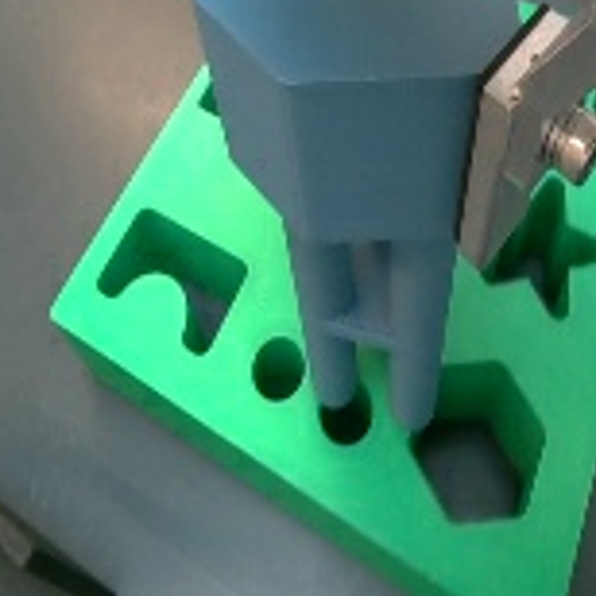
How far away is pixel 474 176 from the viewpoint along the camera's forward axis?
0.127 metres

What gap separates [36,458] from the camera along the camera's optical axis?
308 millimetres

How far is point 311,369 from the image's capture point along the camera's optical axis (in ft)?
0.735

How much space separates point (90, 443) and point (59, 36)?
0.748 feet

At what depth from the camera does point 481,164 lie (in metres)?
0.123

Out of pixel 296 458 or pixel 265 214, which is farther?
pixel 265 214

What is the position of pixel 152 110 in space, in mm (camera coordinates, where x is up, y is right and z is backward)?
(89, -91, -385)

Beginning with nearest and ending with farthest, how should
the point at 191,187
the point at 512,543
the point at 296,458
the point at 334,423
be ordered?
the point at 512,543, the point at 296,458, the point at 334,423, the point at 191,187

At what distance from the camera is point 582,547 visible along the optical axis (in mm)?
259

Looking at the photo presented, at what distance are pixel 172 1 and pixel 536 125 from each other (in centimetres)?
35.9

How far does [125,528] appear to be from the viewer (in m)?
0.290

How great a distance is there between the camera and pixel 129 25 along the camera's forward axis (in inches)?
16.39

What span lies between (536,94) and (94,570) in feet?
0.829

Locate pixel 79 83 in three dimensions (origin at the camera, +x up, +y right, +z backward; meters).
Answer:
(0.106, -0.142, -0.401)

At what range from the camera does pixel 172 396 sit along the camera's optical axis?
25.6 cm

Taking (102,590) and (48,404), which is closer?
(102,590)

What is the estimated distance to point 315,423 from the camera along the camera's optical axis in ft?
0.797

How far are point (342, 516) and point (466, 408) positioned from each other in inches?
3.00

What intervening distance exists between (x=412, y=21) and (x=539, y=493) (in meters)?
0.154

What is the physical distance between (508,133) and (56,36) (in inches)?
15.23

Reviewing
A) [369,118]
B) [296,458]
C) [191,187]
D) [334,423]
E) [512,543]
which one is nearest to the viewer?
[369,118]

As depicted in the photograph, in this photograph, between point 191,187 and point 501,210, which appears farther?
point 191,187

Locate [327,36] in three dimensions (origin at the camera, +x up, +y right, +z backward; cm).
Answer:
(4.1, 0.6, -12.4)
